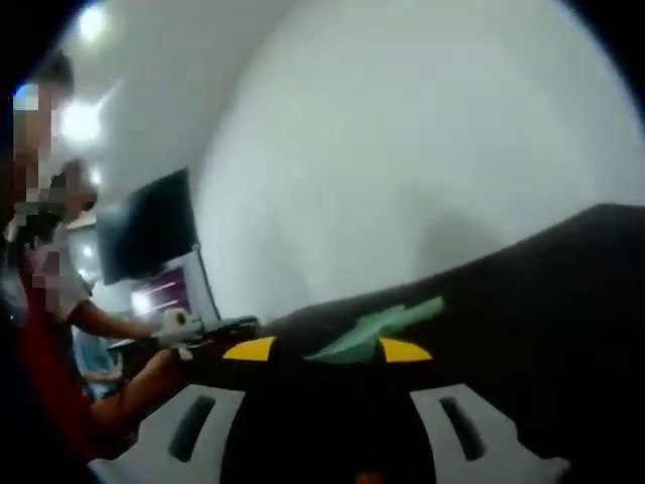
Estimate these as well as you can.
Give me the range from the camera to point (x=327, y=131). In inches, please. 29.4in
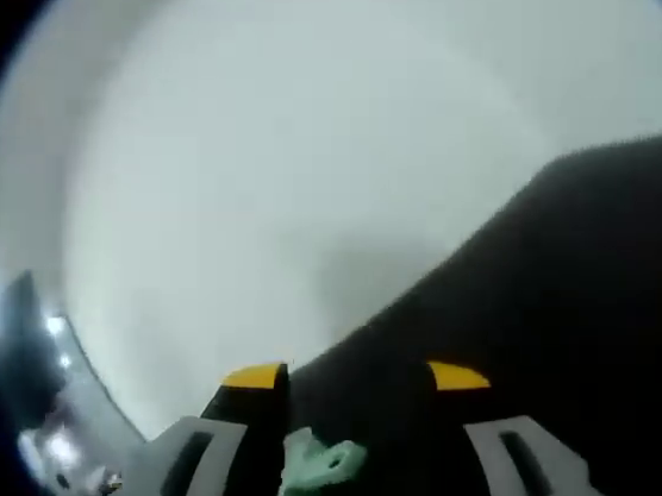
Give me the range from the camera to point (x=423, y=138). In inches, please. 16.2in
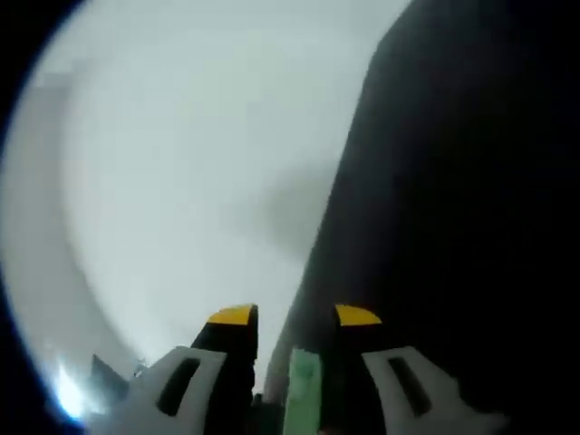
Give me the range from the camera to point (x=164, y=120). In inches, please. 15.9in
